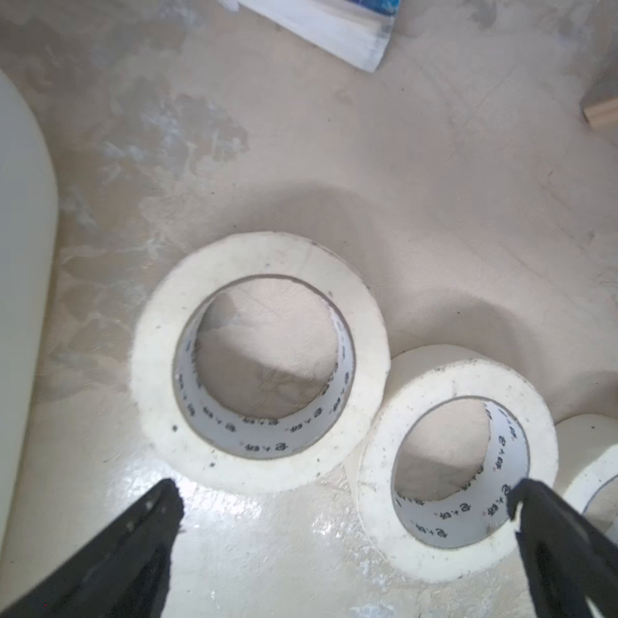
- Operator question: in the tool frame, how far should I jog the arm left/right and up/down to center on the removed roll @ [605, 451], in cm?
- You'd move 14.8 cm right and 7.4 cm down.
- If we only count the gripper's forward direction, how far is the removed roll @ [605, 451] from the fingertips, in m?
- Roughly 0.085 m ahead of the tips.
